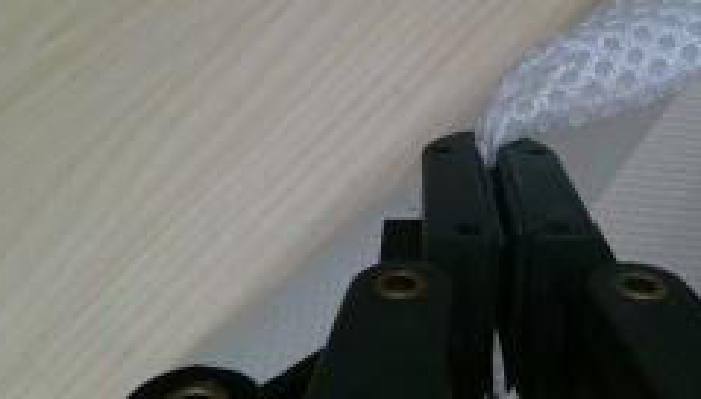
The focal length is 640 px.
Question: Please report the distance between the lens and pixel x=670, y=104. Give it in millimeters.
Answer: 251 millimeters.

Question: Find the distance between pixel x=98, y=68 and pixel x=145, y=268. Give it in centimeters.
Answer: 9.5 centimeters.

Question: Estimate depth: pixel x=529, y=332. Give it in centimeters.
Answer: 8.3 centimeters.

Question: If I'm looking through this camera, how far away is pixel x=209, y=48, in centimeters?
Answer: 29.0 centimeters.

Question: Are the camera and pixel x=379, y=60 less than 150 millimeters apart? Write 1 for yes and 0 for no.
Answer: 0

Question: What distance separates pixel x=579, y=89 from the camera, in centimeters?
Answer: 11.3 centimeters.

